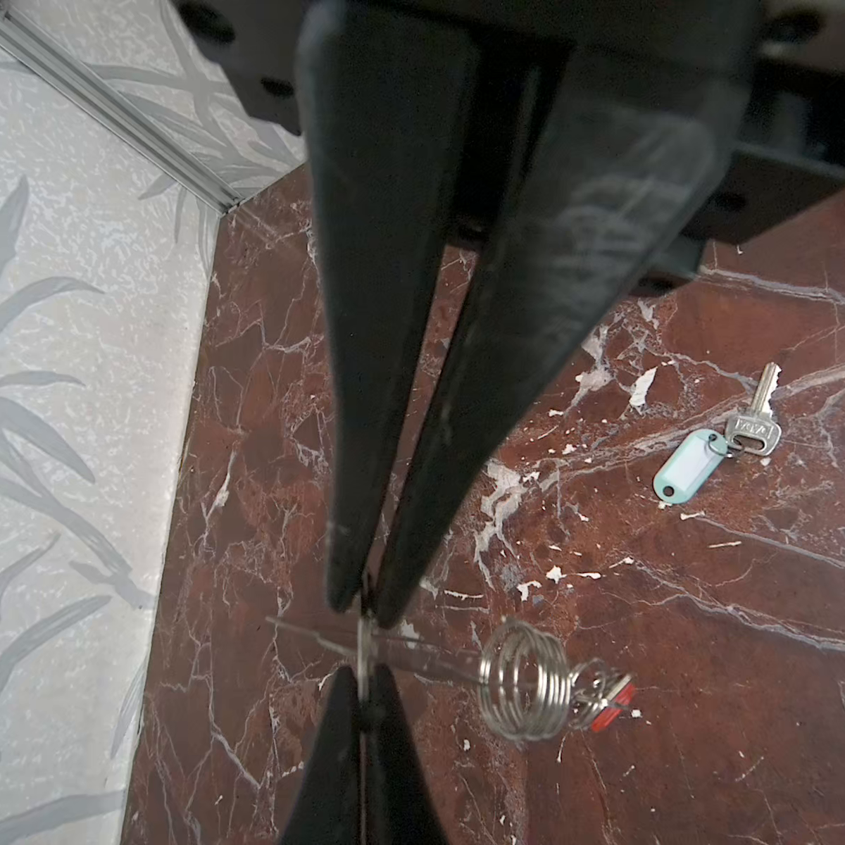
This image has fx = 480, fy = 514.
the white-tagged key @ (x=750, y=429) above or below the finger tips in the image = above
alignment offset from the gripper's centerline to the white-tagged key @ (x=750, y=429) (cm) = right: 23.0 and down: 4.2
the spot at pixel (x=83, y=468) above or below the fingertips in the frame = above
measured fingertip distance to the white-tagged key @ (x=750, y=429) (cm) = 29.8
